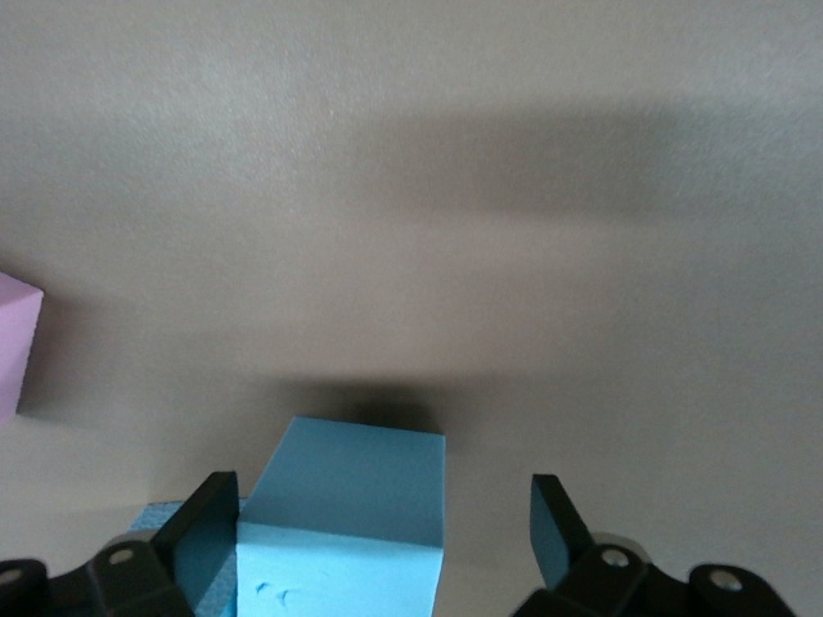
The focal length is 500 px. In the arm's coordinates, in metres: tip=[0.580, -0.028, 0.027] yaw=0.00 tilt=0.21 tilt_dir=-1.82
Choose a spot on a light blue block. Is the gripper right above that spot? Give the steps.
Light blue block: pixel (341, 523)
Spot straight below the gripper: (384, 502)
Error right in the picture ≈ -0.010 m
Error up in the picture ≈ 0.007 m (measured parallel to the ground, though from here the point appears below the landing spot)
Picture right, in the arm's axes = (cos(yaw), sin(yaw)) = (cos(0.00), sin(0.00)) = (1.000, 0.000)
Picture up, in the arm's axes = (-sin(yaw), cos(yaw)) = (0.000, 1.000)
Move = error right × picture right + error up × picture up = -0.010 × (1.000, 0.000) + 0.007 × (0.000, 1.000) = (-0.010, 0.007) m
Target = tip + move = (0.580, -0.028) + (-0.010, 0.007) = (0.570, -0.021) m
Distance to move = √((-0.010)² + 0.007²) = 0.012 m
Lined up (within 0.02 m)? 0.012 < 0.02, so yes
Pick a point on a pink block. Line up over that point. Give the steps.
Pink block: pixel (21, 298)
Spot straight below the gripper: (384, 502)
Error right in the picture ≈ -0.129 m
Error up in the picture ≈ 0.063 m
Picture right, in the arm's axes = (cos(yaw), sin(yaw)) = (cos(0.00), sin(0.00)) = (1.000, 0.000)
Picture up, in the arm's axes = (-sin(yaw), cos(yaw)) = (0.000, 1.000)
Move = error right × picture right + error up × picture up = -0.129 × (1.000, 0.000) + 0.063 × (0.000, 1.000) = (-0.129, 0.063) m
Target = tip + move = (0.580, -0.028) + (-0.129, 0.063) = (0.451, 0.035) m
Distance to move = √((-0.129)² + 0.063²) = 0.144 m
Lined up already (within 0.02 m)? 0.144 ≥ 0.02, so no
